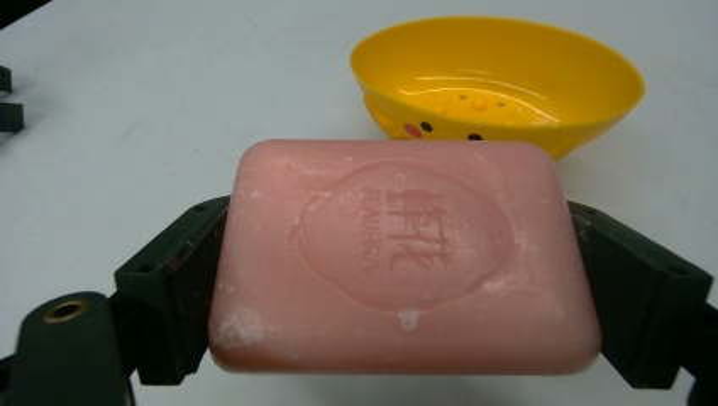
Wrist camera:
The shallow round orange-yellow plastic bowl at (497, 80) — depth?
193 mm
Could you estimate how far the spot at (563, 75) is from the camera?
174 mm
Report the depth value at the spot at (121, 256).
210 mm
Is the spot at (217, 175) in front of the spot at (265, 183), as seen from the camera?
No
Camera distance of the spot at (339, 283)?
70 mm
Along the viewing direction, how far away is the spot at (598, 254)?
76 mm
